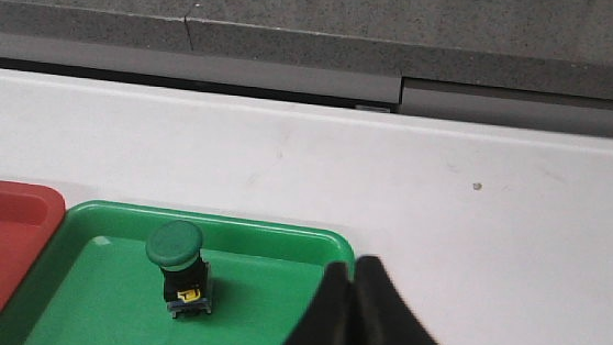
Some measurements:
Jaw opening for the green cap, in cm? Round it. Tell me briefly. About 4 centimetres.
Taking depth into account, what's the distance between the red tray near 33,209 and the green cap near 174,243, in cm? Round it. Tell me briefly. Just about 18 centimetres.
